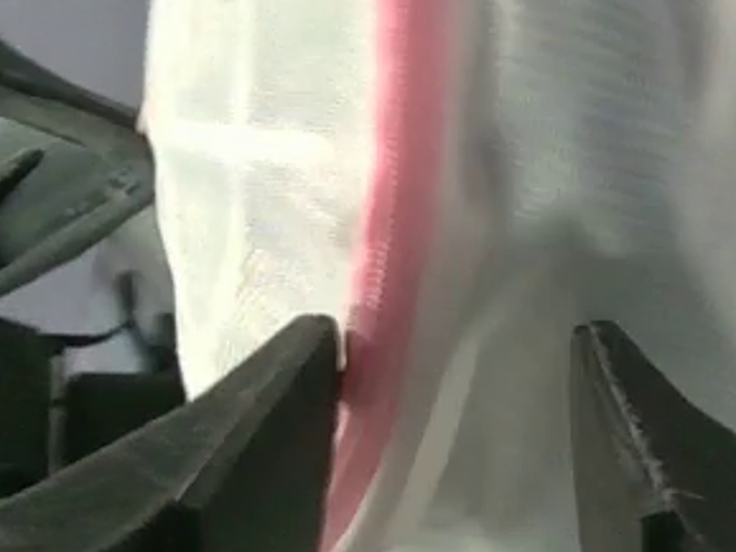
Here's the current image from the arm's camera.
The range from the camera to pixel x=413, y=26 is 127 mm.
Relative to the camera, pixel x=87, y=207 sits at a depth of 269 mm.
Pixel x=375, y=344 has a depth from the camera of 137 mm.
